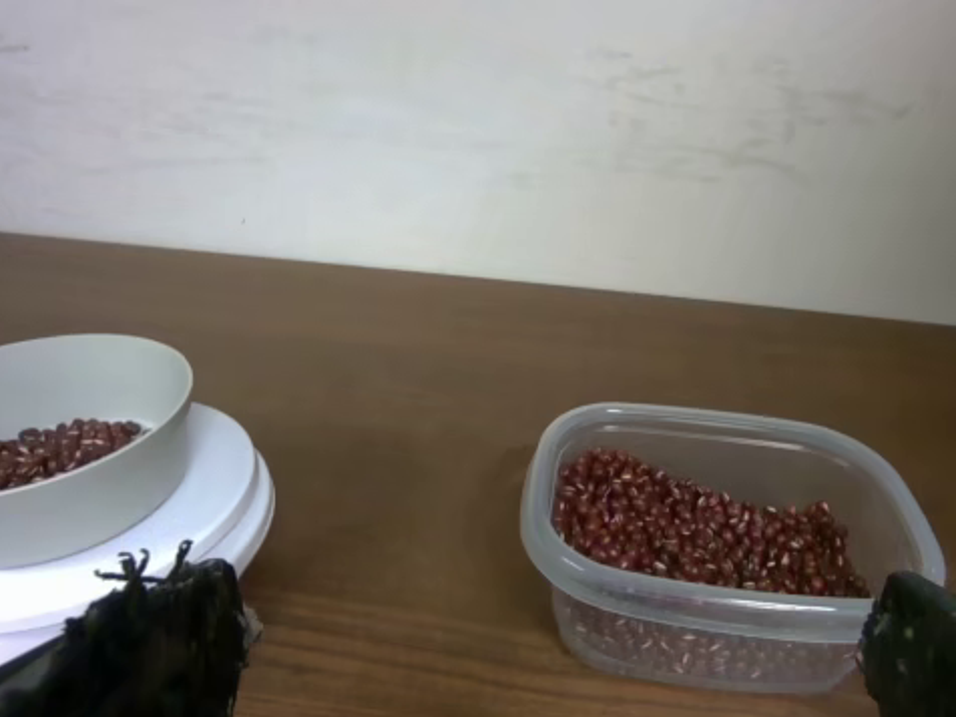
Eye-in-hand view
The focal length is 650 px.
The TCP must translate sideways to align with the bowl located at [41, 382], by 25.1cm left.
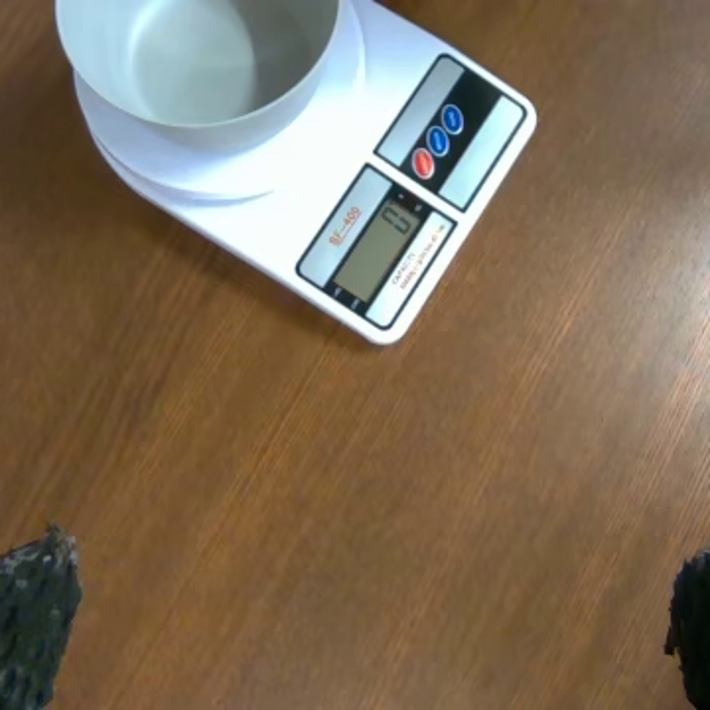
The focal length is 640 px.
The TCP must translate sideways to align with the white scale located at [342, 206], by 2.2cm left.
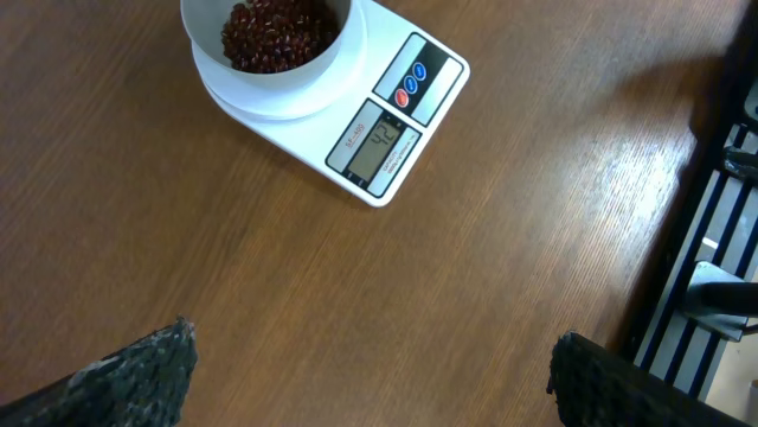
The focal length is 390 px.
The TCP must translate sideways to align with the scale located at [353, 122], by 2.2cm left.
